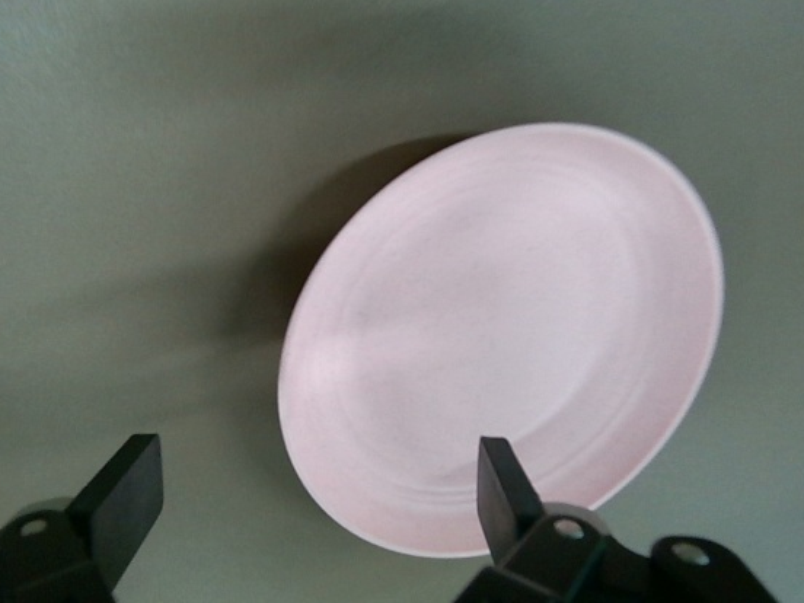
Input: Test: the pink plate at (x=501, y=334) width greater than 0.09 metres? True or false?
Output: true
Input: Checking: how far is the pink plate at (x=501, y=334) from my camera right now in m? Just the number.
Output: 0.256
